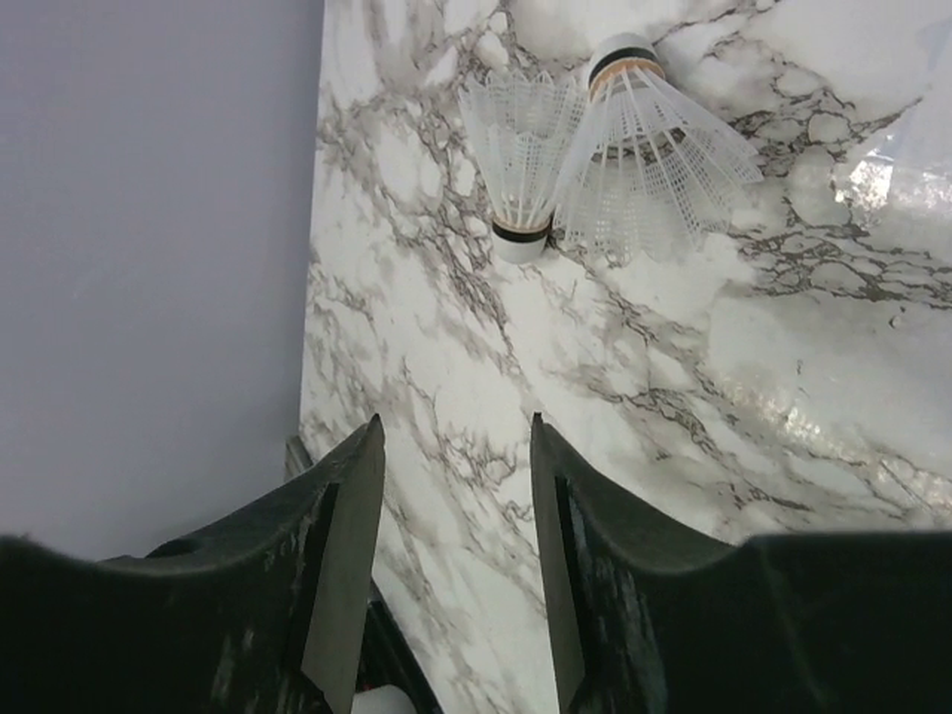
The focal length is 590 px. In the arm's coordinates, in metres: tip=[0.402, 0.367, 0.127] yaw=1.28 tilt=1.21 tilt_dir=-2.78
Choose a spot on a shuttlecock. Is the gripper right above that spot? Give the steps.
Shuttlecock: pixel (533, 119)
Spot straight below the gripper: (724, 407)
Error right in the image ≈ -0.079 m
Error up in the image ≈ 0.121 m
Image right, in the arm's axes = (cos(yaw), sin(yaw)) = (cos(1.28), sin(1.28)) = (0.287, 0.958)
Image up, in the arm's axes = (-sin(yaw), cos(yaw)) = (-0.958, 0.287)
Move = error right × image right + error up × image up = -0.079 × (0.287, 0.958) + 0.121 × (-0.958, 0.287) = (-0.139, -0.041) m
New position = tip + move = (0.402, 0.367) + (-0.139, -0.041) = (0.263, 0.326) m
Distance to move = √((-0.139)² + (-0.041)²) = 0.145 m
Lined up (within 0.02 m)? 0.145 ≥ 0.02, so no
